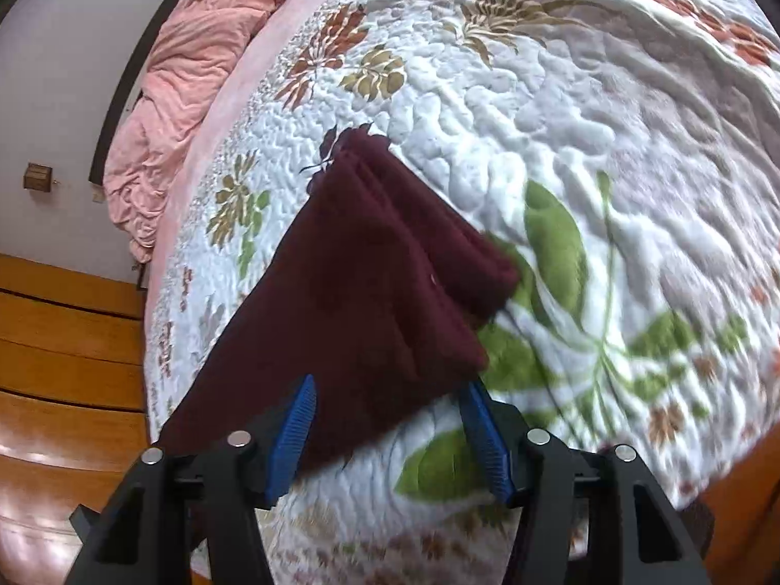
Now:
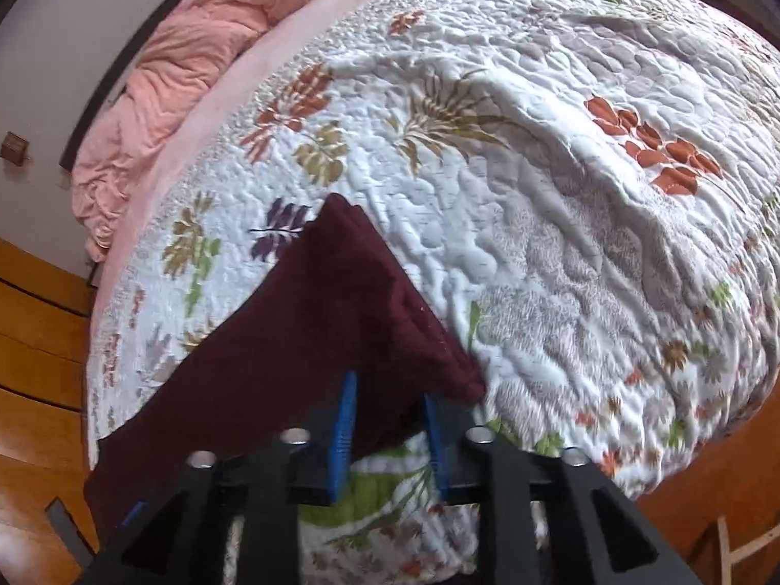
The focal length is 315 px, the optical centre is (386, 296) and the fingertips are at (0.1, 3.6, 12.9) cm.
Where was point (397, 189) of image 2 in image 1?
[473, 82]
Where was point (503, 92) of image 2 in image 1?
out of view
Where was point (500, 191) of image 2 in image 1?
[591, 67]
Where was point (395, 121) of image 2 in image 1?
[450, 26]
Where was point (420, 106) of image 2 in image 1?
[474, 9]
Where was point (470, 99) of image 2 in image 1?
out of view
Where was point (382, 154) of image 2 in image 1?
[445, 55]
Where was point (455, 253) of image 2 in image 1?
[561, 128]
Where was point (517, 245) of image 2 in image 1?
[630, 110]
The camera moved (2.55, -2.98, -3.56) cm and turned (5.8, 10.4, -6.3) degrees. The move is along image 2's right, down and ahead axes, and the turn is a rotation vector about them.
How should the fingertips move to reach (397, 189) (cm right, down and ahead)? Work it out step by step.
Same point in image 1: (473, 82)
Lens distortion: too large to triangulate
Estimated depth ~ 18.8 cm
Right of the camera ~ 0.7 cm
Down from the camera ~ -6.7 cm
From the fingertips = (right, down, depth) - fingertips = (0.7, -6.7, 18.8) - (0.1, 3.6, 12.9) = (0.6, -10.3, 5.9) cm
Would the fingertips close on that exact spot? no
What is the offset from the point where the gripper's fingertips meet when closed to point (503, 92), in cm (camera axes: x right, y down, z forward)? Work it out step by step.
Same point in image 1: out of view, so can't triangulate
Estimated depth ~ 14.6 cm
Right of the camera ~ 6.8 cm
Down from the camera ~ -11.9 cm
From the fingertips = (right, down, depth) - fingertips = (6.8, -11.9, 14.6) - (0.1, 3.6, 12.9) = (6.7, -15.5, 1.7) cm
Would the fingertips close on that exact spot? no
